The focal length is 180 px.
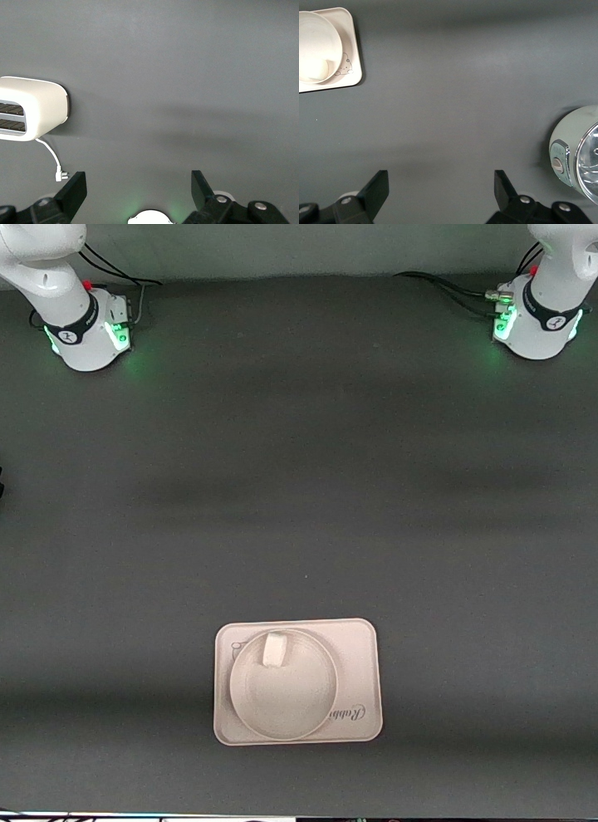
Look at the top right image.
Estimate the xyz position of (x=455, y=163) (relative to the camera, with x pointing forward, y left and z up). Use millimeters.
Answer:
(565, -17, -158)

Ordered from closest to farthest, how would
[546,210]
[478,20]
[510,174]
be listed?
[546,210]
[478,20]
[510,174]

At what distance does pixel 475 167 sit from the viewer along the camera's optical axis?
1.851 ft

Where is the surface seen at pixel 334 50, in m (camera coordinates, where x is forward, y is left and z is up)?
(0.537, 0.346, 0.188)

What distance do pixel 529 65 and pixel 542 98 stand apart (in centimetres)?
10.5

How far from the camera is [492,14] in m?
0.51

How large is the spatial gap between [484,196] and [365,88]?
1.646 ft

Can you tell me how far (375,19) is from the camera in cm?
52.3

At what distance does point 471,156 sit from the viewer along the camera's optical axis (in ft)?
1.84

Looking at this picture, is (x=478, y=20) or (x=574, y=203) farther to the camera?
(x=574, y=203)

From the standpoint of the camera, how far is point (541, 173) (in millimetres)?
559

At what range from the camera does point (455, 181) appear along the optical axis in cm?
57.3

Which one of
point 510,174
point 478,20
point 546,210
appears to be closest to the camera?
point 546,210

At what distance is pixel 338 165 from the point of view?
1.907 feet

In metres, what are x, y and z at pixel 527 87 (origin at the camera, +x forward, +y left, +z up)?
(0.528, -0.229, 0.074)

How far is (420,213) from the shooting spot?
1.940ft

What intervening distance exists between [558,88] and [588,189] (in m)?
0.27

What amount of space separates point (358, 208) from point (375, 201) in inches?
1.11

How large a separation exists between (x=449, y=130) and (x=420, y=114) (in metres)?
0.10

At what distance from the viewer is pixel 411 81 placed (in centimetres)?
54.0

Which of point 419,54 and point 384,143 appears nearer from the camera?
point 419,54

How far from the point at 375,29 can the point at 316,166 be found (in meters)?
0.47
